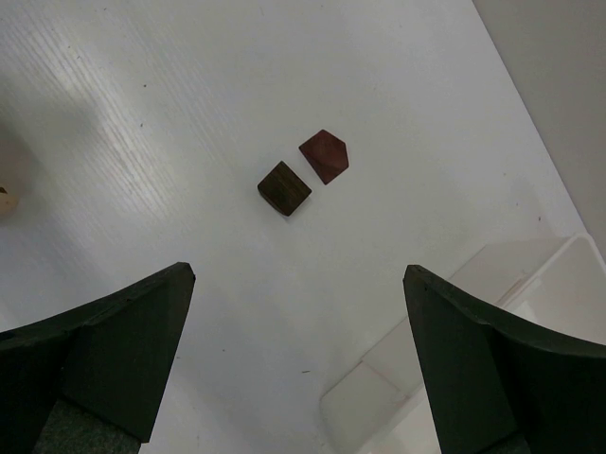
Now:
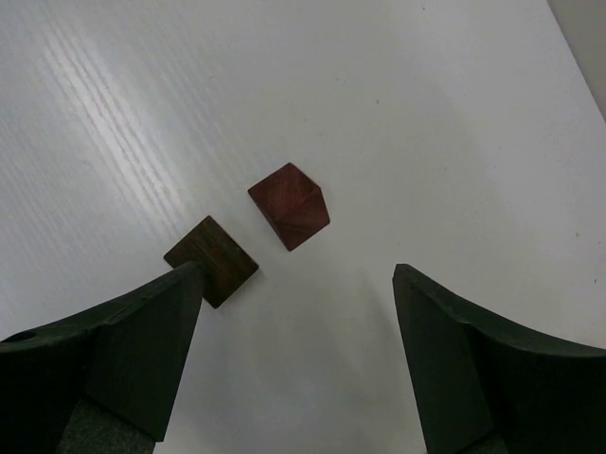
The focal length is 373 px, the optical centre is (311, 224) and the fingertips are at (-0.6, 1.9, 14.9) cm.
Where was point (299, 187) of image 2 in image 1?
[331, 144]
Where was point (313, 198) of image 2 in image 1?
[340, 151]
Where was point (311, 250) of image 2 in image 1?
[339, 184]
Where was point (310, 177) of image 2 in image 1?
[337, 137]
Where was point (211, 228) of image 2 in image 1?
[283, 168]
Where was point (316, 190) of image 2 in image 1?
[342, 145]
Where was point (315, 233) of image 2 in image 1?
[340, 173]
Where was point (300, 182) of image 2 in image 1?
[331, 140]
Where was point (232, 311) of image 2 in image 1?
[294, 221]
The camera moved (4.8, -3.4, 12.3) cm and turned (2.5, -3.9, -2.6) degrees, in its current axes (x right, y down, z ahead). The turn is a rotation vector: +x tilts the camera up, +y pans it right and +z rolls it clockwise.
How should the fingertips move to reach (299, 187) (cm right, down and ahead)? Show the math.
In image 1: (331, 144)
Lens distortion: small
Corrected for the turn = (331, 144) rotated by (-2.5, 3.9, 2.6) degrees = (360, 162)
Shift in x = 360 − 299 = 61 px
Pixels from centre = 360 − 311 = 49 px
Depth = (focal length × move right − pixels from centre × move ahead) / shift = (373 × 4.8 − 49 × 12.3) / 61 = (1790.4 − 602.7) / 61 = 1187.7 / 61 = 19.5 cm
Right of the camera = (x − centre x) × depth / focal length = (299 − 311) × 19.5 / 373 = -0.6 cm
Down from the camera = (y − centre y) × depth / focal length = (187 − 224) × 19.5 / 373 = -1.9 cm
Offset = (right, down, depth) − fingertips = (-0.6, -1.9, 19.5) − (-0.6, 1.9, 14.9) = (0.0, -3.8, 4.6) cm
If I closed now, would that point be between the fingertips? no
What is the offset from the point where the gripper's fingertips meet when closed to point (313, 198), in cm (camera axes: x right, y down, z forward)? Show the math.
In image 1: (340, 151)
Lens distortion: small
Corrected for the turn = (340, 151) rotated by (-2.5, 3.9, 2.6) degrees = (368, 169)
Shift in x = 368 − 313 = 55 px
Pixels from centre = 368 − 311 = 57 px
Depth = (focal length × move right − pixels from centre × move ahead) / shift = (373 × 4.8 − 57 × 12.3) / 55 = (1790.4 − 701.1) / 55 = 1089.3 / 55 = 19.8 cm
Right of the camera = (x − centre x) × depth / focal length = (313 − 311) × 19.8 / 373 = 0.1 cm
Down from the camera = (y − centre y) × depth / focal length = (198 − 224) × 19.8 / 373 = -1.4 cm
Offset = (right, down, depth) − fingertips = (0.1, -1.4, 19.8) − (-0.6, 1.9, 14.9) = (0.7, -3.3, 4.9) cm
If I closed now, would that point be between the fingertips? no
